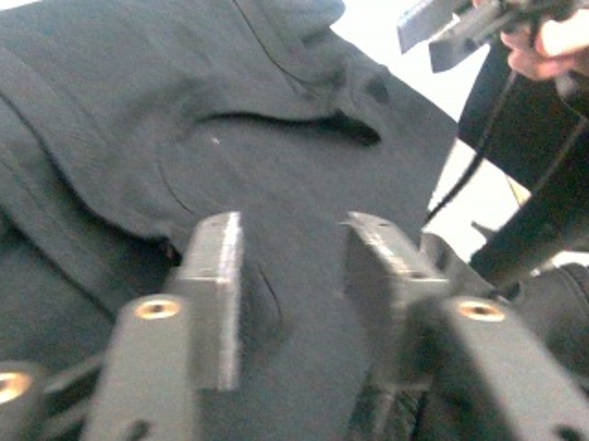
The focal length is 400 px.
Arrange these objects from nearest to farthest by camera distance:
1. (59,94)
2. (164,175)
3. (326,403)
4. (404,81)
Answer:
(59,94), (326,403), (164,175), (404,81)

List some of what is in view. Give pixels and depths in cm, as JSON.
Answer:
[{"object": "cloth", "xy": [96, 138], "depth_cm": 15.0}]

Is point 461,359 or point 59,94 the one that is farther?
point 59,94

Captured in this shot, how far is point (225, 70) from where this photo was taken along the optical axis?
21.4 centimetres

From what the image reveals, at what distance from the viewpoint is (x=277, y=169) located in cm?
22.0

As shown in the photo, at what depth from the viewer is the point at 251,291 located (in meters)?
0.175

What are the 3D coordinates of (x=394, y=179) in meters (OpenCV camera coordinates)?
(0.065, -0.027, 0.267)

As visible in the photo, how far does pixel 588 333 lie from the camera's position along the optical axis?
282 mm

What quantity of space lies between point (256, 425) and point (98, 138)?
0.125 m

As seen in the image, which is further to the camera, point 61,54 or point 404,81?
point 404,81

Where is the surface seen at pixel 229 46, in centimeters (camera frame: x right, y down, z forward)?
(-3.7, -9.9, 22.4)

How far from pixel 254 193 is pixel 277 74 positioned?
0.090 meters

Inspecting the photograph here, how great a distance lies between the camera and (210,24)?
0.220 meters

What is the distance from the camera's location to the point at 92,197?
148 millimetres

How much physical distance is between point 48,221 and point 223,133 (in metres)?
0.103

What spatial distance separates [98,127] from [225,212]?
0.067 meters

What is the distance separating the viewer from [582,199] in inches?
16.98

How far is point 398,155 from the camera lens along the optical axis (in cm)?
28.5
